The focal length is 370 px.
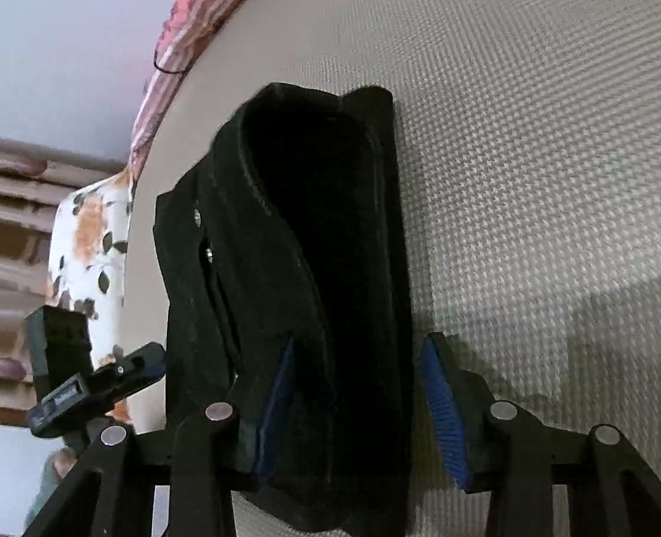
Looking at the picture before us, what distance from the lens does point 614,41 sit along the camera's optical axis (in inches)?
2.92

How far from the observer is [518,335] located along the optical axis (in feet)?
0.332

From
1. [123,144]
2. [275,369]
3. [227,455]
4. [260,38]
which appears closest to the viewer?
[227,455]

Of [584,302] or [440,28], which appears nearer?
[584,302]

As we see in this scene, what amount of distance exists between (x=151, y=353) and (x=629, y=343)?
0.292 metres

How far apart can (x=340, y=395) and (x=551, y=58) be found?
0.139 m

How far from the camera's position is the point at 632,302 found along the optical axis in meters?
0.074

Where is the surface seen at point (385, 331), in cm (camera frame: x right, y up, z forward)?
(1.9, -2.2, 12.7)

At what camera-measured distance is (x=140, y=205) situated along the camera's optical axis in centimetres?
65.6

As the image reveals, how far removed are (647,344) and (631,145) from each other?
0.057 m

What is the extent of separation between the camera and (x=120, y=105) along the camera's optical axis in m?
0.780

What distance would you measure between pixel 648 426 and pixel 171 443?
0.124m

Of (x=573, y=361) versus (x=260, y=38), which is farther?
(x=260, y=38)

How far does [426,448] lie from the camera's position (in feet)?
0.400

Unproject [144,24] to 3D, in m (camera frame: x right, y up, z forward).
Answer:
(-0.379, 0.467, 0.532)

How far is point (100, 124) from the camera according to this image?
85.5 cm

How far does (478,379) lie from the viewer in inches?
3.52

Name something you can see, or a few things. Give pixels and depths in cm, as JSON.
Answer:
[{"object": "jeans", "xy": [313, 290], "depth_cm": 11.6}]
